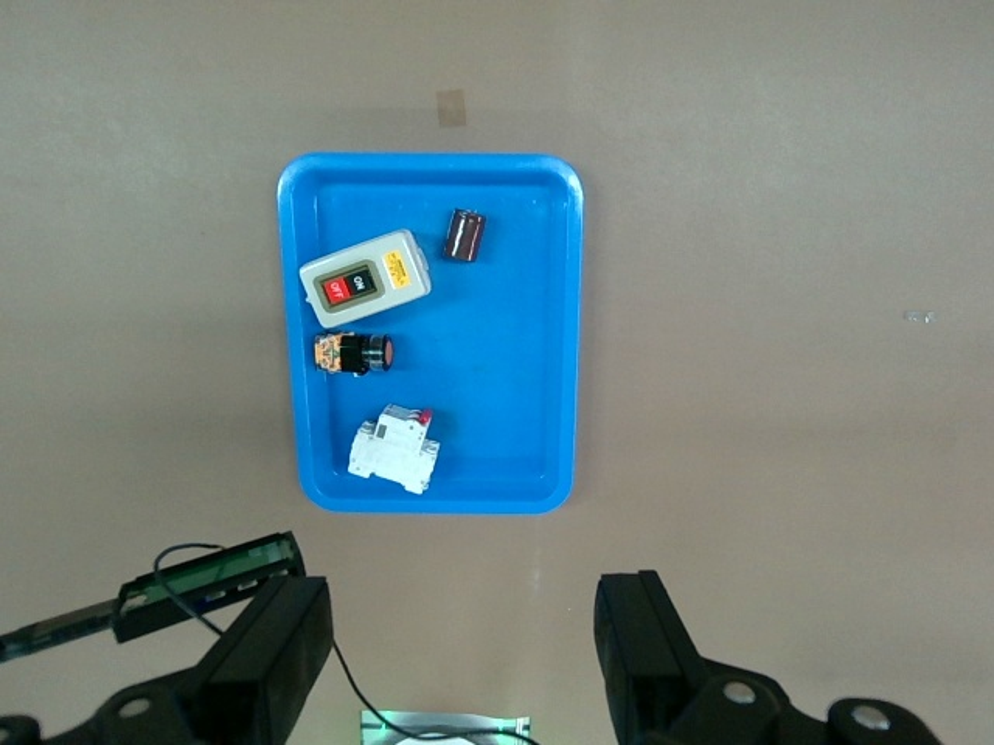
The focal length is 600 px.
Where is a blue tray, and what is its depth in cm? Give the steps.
Position in the image: (488, 348)
Edge pixels: (430, 154), (430, 511)
Span in pixels = 511 - 154 = 357 px
Real span ~ 32.9 cm
Distance from the camera = focal length * real span / span in pixels = 600 * 32.9 / 357 = 55.3 cm
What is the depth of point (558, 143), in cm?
53.1
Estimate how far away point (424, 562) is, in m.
0.64
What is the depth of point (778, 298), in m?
0.57
